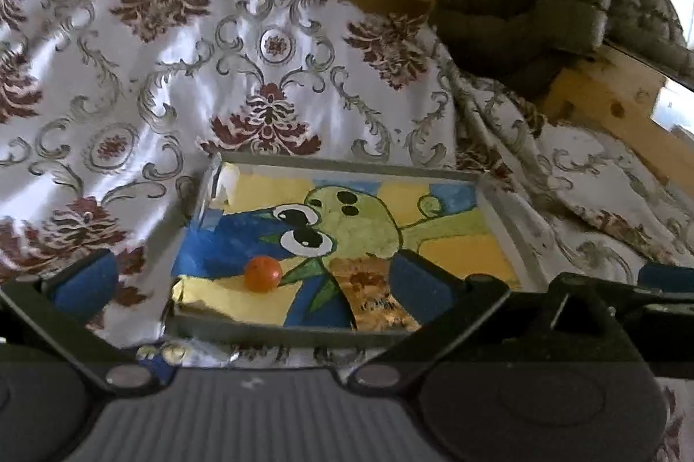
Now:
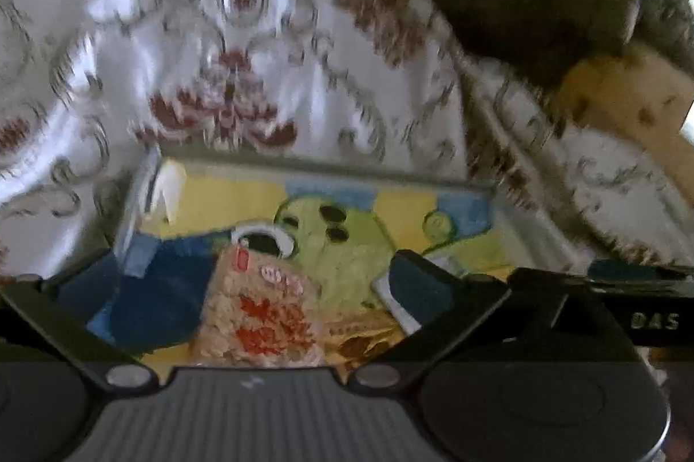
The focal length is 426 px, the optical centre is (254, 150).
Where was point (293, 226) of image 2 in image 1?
[318, 205]
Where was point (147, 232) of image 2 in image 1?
[214, 208]
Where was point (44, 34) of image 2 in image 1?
[129, 76]
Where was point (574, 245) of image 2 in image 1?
[548, 219]
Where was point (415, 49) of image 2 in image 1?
[416, 74]
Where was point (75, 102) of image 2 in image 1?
[157, 124]
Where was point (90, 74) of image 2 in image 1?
[167, 105]
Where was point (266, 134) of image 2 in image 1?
[298, 144]
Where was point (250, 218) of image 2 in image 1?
[287, 201]
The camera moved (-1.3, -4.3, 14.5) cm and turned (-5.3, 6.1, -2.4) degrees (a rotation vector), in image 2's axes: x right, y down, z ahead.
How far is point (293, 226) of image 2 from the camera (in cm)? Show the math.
Same point in image 1: (318, 205)
Lens distortion: small
Corrected for the turn = (318, 205) rotated by (5.3, -6.1, 2.4) degrees = (270, 167)
Disparity in y = 167 - 226 = -59 px
Pixels from centre = 167 - 150 = 17 px
Depth = (focal length · move down - pixels from centre · move ahead) / disparity = (426 · (-4.3) - 17 · 14.5) / (-59) = (-1831.8 - 246.5) / (-59) = -2078.3 / (-59) = 35.2 cm
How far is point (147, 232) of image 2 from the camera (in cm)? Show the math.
Same point in image 1: (214, 208)
Lens distortion: small
Corrected for the turn = (214, 208) rotated by (5.3, -6.1, 2.4) degrees = (167, 166)
Disparity in y = 166 - 232 = -66 px
Pixels from centre = 166 - 150 = 16 px
Depth = (focal length · move down - pixels from centre · move ahead) / disparity = (426 · (-4.3) - 16 · 14.5) / (-66) = (-1831.8 - 232) / (-66) = -2063.8 / (-66) = 31.3 cm
